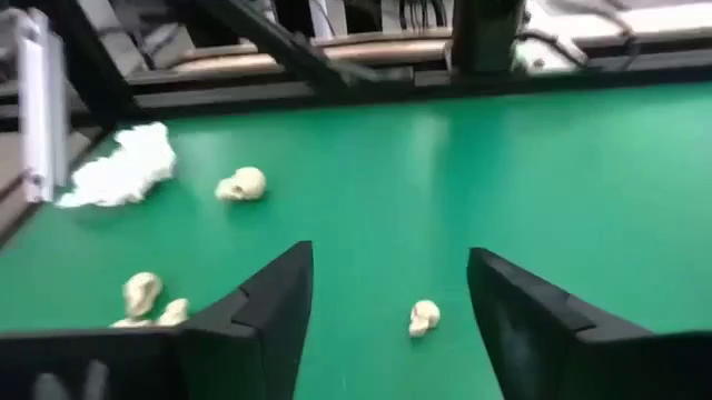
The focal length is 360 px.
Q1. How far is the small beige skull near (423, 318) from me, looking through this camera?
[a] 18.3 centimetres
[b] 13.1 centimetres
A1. [a]

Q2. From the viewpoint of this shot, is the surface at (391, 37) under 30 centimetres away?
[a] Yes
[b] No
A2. [b]

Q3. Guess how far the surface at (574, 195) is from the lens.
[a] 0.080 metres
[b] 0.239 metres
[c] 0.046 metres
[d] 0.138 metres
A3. [b]

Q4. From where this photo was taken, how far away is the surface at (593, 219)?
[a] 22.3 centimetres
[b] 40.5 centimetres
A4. [a]

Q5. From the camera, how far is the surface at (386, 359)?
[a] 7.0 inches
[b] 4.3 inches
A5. [a]

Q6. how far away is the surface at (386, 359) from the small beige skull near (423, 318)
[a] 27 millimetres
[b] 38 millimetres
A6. [a]

